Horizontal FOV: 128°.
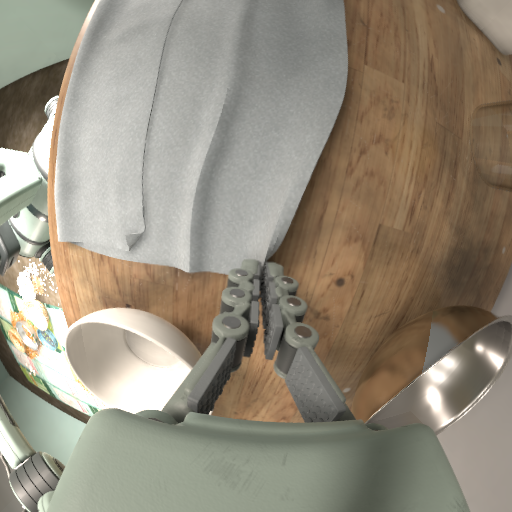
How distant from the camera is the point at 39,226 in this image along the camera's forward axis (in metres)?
0.486

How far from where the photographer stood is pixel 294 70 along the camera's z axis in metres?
0.134

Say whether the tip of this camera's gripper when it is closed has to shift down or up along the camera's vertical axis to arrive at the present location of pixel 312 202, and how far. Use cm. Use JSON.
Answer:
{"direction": "up", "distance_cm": 6.2}

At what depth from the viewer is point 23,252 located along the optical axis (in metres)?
0.508

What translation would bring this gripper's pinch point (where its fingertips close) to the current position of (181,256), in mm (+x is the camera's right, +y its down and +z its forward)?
(-64, -19, 34)

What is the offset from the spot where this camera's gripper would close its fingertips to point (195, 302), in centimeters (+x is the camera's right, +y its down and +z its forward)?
(-5.9, 2.3, 5.6)

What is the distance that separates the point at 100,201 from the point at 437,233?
1.059 feet

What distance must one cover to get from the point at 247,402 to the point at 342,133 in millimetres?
317

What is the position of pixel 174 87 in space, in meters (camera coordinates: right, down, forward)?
(-0.064, -0.133, 0.138)

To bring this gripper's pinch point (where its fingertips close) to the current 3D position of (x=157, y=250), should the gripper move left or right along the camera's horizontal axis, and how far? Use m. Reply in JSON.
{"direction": "left", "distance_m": 0.088}

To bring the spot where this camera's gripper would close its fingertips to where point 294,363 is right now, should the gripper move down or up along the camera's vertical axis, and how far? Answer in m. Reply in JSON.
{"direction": "down", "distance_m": 0.023}

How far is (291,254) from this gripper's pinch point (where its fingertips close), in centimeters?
5.2

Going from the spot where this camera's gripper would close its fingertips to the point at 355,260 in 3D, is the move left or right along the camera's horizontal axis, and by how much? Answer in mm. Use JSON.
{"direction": "right", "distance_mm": 85}

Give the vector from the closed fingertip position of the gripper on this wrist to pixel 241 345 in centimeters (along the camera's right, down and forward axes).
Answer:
(-0.9, 1.6, -6.1)

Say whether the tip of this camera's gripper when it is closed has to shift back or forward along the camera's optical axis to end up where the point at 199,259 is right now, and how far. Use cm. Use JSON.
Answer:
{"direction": "forward", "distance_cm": 3.5}

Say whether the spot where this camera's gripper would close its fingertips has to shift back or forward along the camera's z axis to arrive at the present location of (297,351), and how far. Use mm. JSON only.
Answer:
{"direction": "back", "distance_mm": 65}

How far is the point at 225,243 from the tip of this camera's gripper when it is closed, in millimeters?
54

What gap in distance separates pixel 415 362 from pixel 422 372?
0.017 metres

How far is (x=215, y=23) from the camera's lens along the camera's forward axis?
0.383 feet

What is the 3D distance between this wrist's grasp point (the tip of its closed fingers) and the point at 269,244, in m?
0.028
